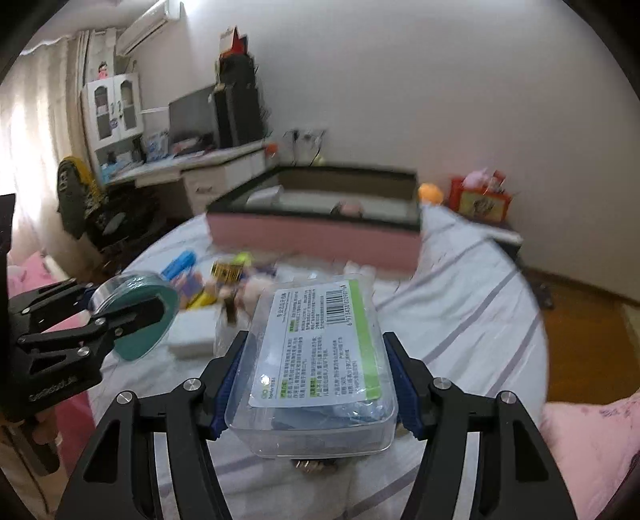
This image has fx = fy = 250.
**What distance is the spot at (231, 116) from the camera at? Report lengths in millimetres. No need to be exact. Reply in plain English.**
From the viewpoint of this photo, the spot at (231, 116) is 1052 mm away.

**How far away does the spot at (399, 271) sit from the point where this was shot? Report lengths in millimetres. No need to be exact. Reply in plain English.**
Relative to the camera, the spot at (399, 271) sits at a depth of 251 mm.

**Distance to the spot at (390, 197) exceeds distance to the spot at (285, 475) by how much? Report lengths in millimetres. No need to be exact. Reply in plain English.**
Along the depth axis, the spot at (390, 197) lies beyond the spot at (285, 475) by 314 mm.

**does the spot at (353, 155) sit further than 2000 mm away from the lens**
no

